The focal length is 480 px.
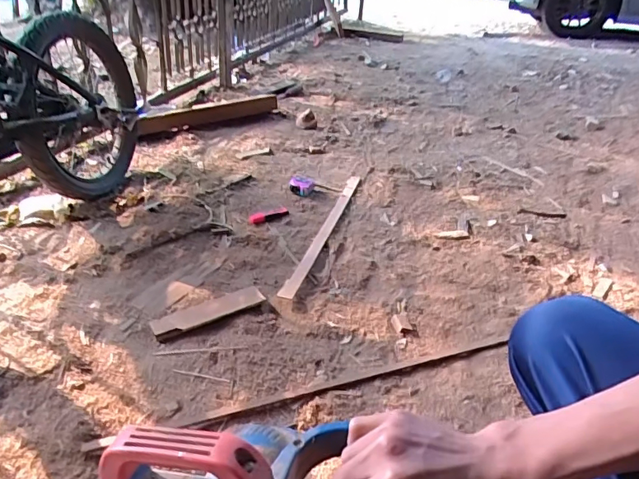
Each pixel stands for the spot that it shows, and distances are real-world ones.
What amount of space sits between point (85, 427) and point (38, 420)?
2.65 inches

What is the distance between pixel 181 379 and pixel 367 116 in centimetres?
142.5

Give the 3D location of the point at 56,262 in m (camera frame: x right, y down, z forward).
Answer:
(-0.540, 0.046, 0.988)

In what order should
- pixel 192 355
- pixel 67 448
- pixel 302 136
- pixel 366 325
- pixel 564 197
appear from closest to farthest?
pixel 67 448, pixel 192 355, pixel 366 325, pixel 564 197, pixel 302 136

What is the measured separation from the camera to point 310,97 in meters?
2.10

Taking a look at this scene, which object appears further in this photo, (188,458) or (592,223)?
(592,223)

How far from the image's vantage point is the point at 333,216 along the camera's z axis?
1.22m

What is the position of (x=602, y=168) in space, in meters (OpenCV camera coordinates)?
(0.978, -0.246, 1.666)

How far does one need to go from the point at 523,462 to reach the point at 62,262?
0.93 meters

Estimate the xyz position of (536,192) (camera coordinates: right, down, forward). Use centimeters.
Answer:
(67.1, -14.7, 149.0)

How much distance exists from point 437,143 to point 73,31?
1226 mm

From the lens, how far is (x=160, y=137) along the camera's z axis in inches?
61.57

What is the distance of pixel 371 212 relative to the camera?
1.27 m

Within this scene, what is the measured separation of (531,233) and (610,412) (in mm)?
963

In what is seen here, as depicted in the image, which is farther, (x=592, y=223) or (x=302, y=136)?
(x=302, y=136)

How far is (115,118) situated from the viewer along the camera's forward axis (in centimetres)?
119.9

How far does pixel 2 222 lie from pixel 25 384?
1.818 ft

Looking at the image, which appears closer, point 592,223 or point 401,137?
point 592,223

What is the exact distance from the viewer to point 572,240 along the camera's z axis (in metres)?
1.24

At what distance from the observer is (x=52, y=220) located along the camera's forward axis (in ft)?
3.66

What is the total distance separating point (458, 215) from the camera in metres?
1.29

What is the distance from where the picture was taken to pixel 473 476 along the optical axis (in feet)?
1.12

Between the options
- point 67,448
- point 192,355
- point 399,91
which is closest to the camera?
point 67,448
